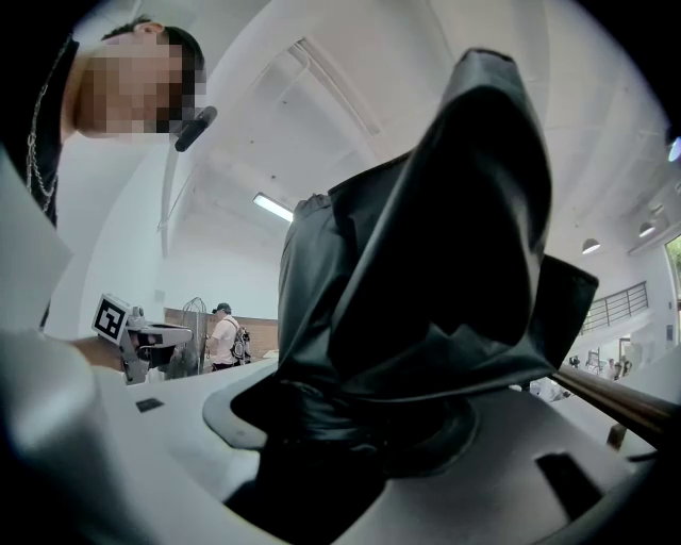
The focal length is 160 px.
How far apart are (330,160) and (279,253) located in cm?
223.7

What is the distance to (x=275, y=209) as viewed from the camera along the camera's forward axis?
197.4cm

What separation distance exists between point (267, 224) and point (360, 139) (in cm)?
206.9

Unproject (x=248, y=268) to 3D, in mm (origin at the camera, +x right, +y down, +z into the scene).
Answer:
(-1780, -96, 2821)

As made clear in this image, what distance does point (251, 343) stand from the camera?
2737 millimetres

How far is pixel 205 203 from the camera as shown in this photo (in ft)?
6.54

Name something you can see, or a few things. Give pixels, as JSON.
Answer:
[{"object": "black fabric", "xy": [426, 266]}]

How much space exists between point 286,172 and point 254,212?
0.92 m

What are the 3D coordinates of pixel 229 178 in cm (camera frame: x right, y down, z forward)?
(-157.4, -134.0, 178.8)

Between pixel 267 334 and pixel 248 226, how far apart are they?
85.89 inches

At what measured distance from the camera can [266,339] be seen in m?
3.00

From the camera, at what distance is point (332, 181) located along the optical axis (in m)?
2.21

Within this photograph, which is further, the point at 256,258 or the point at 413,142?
the point at 256,258

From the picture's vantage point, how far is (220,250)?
239.7cm

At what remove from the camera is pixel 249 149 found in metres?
1.55

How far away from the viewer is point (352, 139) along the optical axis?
1.64 meters

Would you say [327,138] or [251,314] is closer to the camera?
[327,138]
